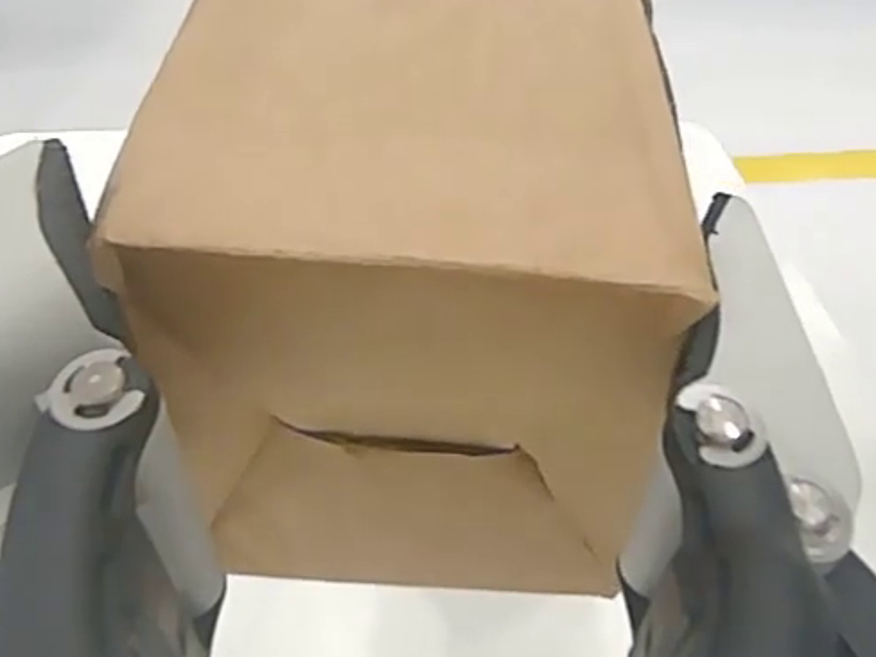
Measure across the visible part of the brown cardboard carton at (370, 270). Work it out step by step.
True size ~ 7.4 cm
Edge pixels: (93, 254), (713, 290)
Apparent size = sqrt((713 - 93)**2 + (290 - 254)**2) = 621 px
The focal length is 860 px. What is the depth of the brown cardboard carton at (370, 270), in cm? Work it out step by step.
Distance from the camera = focal length * true size / apparent size = 860 * 7.4 / 621 = 10.2 cm
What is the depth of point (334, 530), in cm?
13.6
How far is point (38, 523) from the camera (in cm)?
7.6
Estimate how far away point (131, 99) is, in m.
2.08
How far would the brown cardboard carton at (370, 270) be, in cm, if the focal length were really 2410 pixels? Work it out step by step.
Distance from the camera = focal length * true size / apparent size = 2410 * 7.4 / 621 = 28.7 cm
